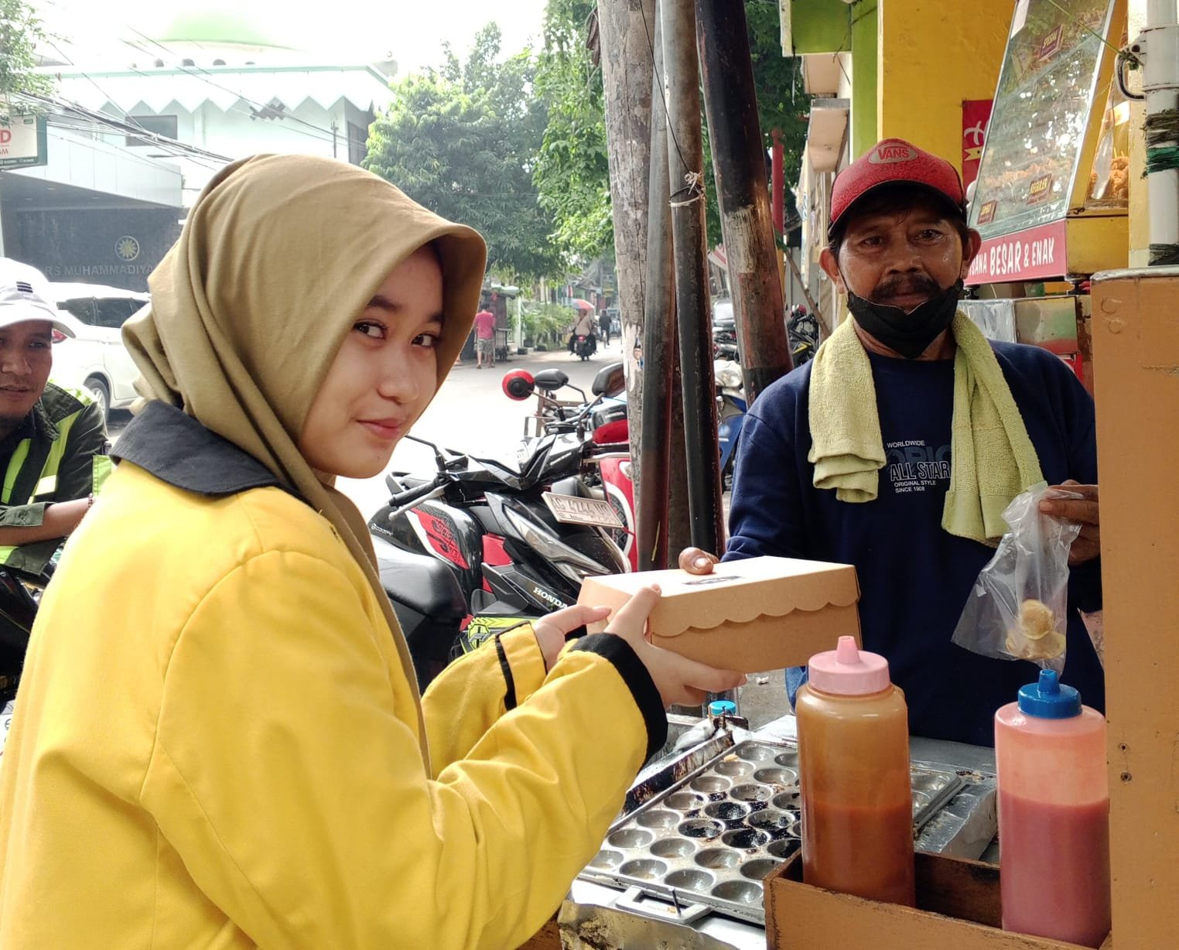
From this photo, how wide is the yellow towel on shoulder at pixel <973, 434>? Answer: 32.2cm, roughly.
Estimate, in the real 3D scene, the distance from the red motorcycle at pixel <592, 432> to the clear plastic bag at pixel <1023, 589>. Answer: Looks like 312.1cm.
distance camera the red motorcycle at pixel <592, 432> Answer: Around 478.5cm.
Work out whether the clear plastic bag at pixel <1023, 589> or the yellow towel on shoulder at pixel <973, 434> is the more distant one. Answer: It would be the yellow towel on shoulder.
